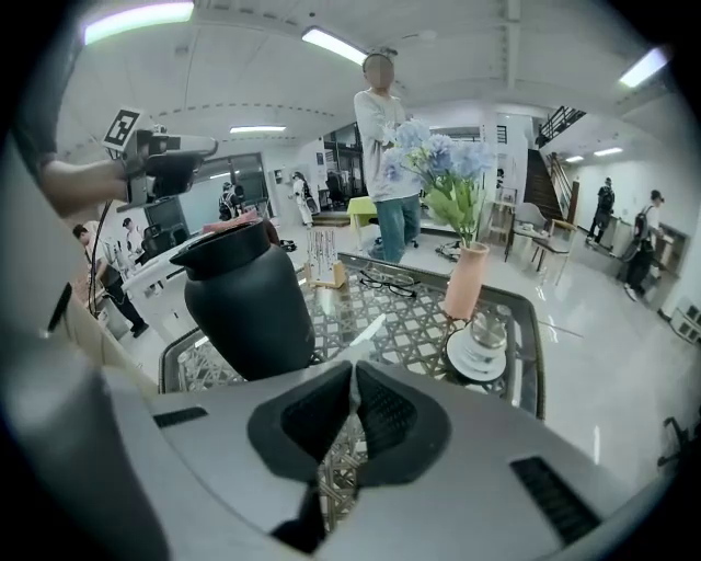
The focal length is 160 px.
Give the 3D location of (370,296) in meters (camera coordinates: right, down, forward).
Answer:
(0.036, 0.033, 0.374)

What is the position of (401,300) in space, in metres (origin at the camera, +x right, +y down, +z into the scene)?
(0.100, 0.041, 0.348)

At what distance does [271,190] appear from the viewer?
13.877 feet

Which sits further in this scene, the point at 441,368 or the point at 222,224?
the point at 222,224

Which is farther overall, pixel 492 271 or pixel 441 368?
pixel 492 271

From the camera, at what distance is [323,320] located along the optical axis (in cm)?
32.3

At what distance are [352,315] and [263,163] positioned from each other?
5564 mm

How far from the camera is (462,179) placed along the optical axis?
176mm

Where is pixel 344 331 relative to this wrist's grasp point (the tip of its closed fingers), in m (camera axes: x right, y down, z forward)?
(-0.012, 0.038, 0.188)

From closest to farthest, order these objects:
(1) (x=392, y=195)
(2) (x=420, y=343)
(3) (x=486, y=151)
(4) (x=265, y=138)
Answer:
(3) (x=486, y=151), (2) (x=420, y=343), (1) (x=392, y=195), (4) (x=265, y=138)

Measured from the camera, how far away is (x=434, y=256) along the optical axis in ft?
6.406

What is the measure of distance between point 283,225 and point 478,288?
209.70 inches

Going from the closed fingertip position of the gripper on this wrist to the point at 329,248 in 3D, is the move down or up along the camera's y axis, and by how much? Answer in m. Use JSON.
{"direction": "up", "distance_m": 0.132}

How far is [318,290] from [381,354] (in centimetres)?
23.0

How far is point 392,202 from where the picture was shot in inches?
38.66

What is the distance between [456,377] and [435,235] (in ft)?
9.705

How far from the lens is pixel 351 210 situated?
2089 mm

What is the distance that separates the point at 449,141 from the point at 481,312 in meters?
0.304

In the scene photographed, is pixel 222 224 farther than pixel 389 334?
Yes

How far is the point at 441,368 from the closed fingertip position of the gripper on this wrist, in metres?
0.181

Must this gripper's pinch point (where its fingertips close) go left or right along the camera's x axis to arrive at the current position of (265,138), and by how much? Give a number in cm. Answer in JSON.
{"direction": "left", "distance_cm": 242.8}

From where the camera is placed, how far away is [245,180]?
3.823 metres

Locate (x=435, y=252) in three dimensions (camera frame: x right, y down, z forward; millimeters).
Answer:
(1071, -390, 2064)

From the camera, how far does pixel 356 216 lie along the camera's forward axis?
213.0 cm

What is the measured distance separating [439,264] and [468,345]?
182.4 cm

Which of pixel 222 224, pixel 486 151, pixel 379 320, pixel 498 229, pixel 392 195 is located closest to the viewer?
pixel 486 151

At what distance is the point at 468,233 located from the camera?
21.7 centimetres
